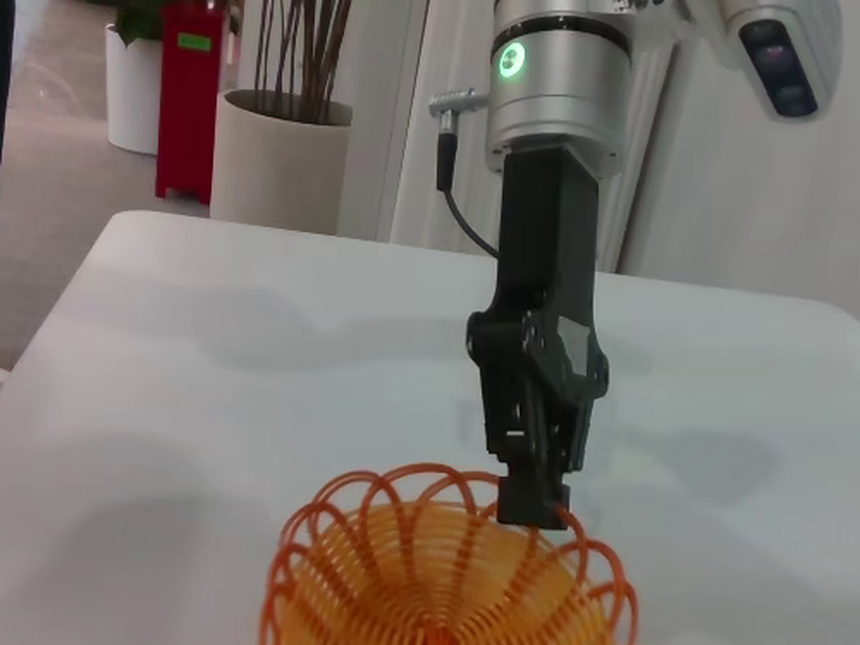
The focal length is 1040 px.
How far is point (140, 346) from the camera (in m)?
0.585
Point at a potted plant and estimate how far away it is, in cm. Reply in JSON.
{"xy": [282, 133], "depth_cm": 209.9}
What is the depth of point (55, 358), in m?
0.555
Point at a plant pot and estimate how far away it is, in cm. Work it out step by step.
Position in the image: (279, 171)
Opposite edges: (215, 153), (345, 169)
Apparent size = sqrt((345 - 215)^2 + (169 - 153)^2) = 131 px
Actual size ≈ 27.9 cm
Depth = focal length * actual size / apparent size = 1040 * 27.9 / 131 = 221.5 cm
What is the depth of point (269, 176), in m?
2.148
